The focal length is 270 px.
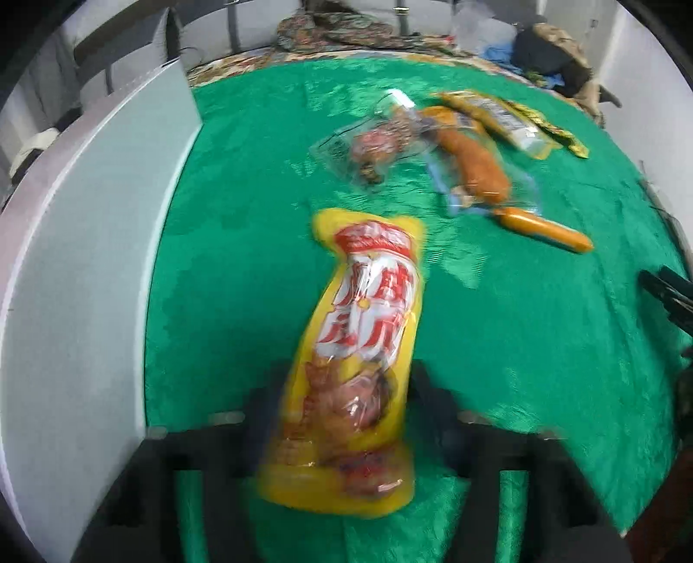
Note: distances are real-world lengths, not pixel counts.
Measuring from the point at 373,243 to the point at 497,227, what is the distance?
10.3cm

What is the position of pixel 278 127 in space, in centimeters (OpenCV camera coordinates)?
(-7.1, -16.8, 22.0)

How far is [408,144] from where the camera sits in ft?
0.604

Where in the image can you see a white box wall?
(86, 260)

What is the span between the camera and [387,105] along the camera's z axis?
0.205m

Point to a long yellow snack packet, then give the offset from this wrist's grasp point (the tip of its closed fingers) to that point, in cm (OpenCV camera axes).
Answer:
(364, 329), offset (0.6, -2.1, -2.1)

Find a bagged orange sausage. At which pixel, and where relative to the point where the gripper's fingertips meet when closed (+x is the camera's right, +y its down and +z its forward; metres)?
[472, 160], offset (0.096, -0.141, 0.043)

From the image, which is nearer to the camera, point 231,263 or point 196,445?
point 196,445

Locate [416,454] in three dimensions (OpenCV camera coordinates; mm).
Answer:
(32, 76, 110)

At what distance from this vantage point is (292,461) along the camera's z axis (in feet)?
0.291

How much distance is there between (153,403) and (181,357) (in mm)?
36

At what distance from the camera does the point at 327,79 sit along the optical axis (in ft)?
0.914

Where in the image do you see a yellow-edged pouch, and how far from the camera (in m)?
(498, 117), 0.205 m

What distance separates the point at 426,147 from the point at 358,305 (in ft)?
0.537

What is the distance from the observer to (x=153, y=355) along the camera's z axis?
128 millimetres

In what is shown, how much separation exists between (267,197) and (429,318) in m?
0.137

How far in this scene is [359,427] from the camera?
9.1cm

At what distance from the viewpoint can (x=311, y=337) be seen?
0.383ft

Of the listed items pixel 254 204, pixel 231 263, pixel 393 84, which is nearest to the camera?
pixel 231 263

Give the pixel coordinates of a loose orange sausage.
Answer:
[545, 229]

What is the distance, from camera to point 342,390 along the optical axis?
0.097 metres

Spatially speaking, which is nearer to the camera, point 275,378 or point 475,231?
point 275,378
